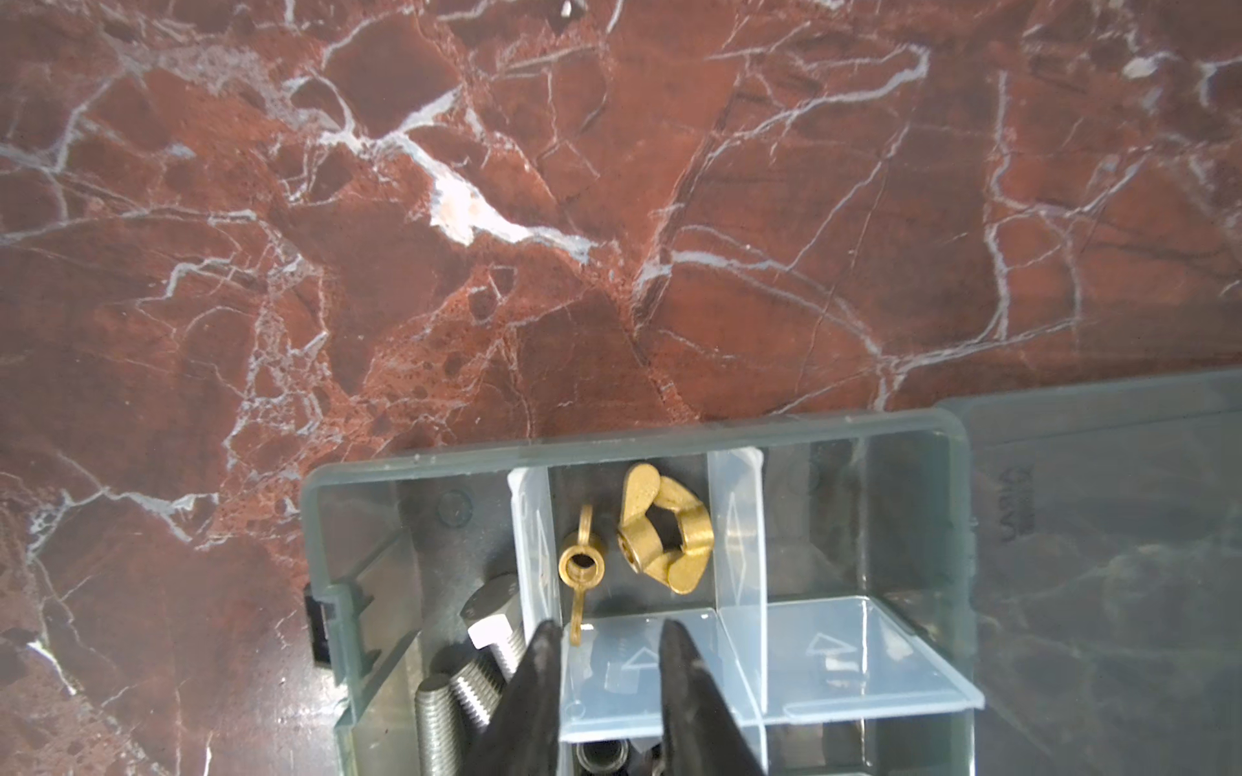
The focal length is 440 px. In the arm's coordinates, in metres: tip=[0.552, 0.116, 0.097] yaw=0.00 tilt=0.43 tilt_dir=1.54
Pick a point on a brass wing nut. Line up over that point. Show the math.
Brass wing nut: at (675, 567)
Spot straight below the gripper: (609, 516)
Offset right in the picture ≈ 0.025 m
Offset up in the picture ≈ -0.015 m
Picture right, in the arm's axes = (cos(yaw), sin(yaw)) = (cos(0.00), sin(0.00)) = (1.000, 0.000)
Picture up, in the arm's axes = (-sin(yaw), cos(yaw)) = (0.000, 1.000)
Move = offset right · picture right + offset up · picture up = 0.025 · (1.000, 0.000) + (-0.015) · (0.000, 1.000) = (0.025, -0.015) m
Goal = tip + move = (0.552, 0.116) + (0.025, -0.015) = (0.577, 0.101) m
Distance to move = √(0.025² + (-0.015)²) = 0.029 m
Lined up already (within 0.02 m)? 0.029 ≥ 0.02, so no
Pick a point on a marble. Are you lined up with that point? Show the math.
Marble: at (369, 227)
Spot straight below the gripper: (609, 516)
Offset right in the picture ≈ -0.093 m
Offset up in the picture ≈ 0.106 m
Picture right, in the arm's axes = (cos(yaw), sin(yaw)) = (cos(0.00), sin(0.00)) = (1.000, 0.000)
Picture up, in the arm's axes = (-sin(yaw), cos(yaw)) = (0.000, 1.000)
Move = offset right · picture right + offset up · picture up = -0.093 · (1.000, 0.000) + 0.106 · (0.000, 1.000) = (-0.093, 0.106) m
Goal = tip + move = (0.552, 0.116) + (-0.093, 0.106) = (0.459, 0.222) m
Distance to move = √((-0.093)² + 0.106²) = 0.141 m
Lined up (within 0.02 m)? 0.141 ≥ 0.02, so no
